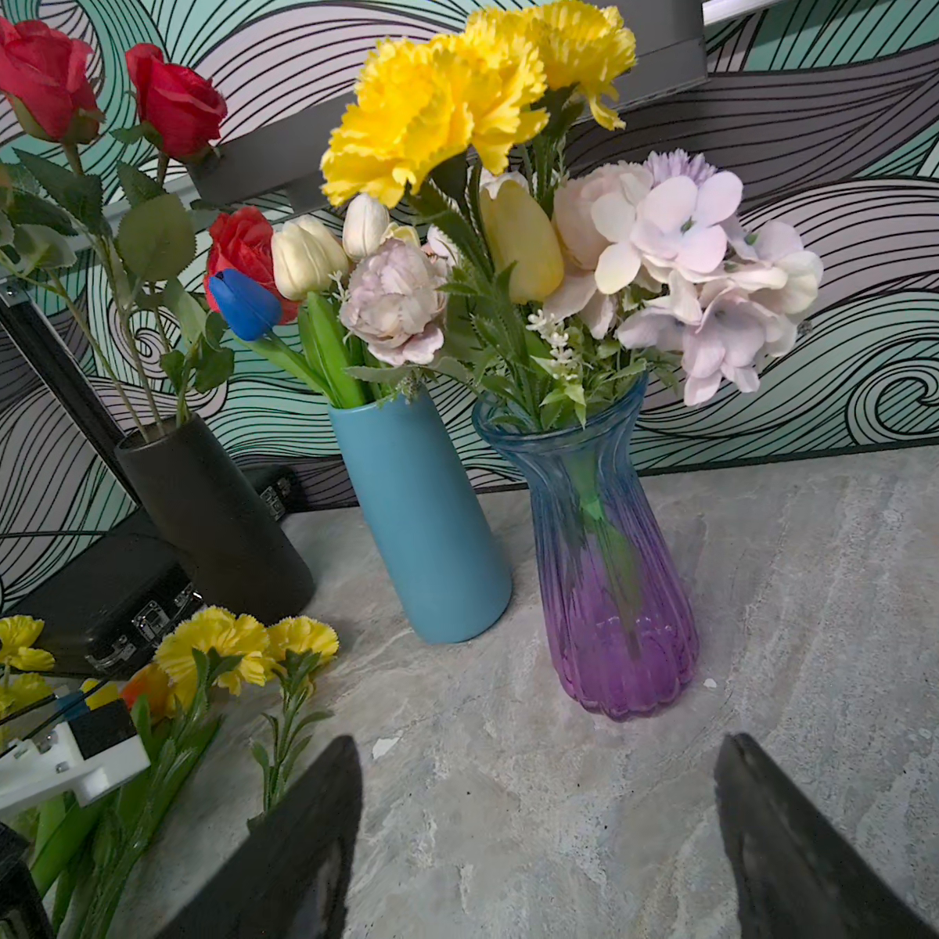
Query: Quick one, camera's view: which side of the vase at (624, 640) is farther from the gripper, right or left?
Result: right
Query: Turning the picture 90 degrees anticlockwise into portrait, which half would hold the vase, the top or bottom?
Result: top
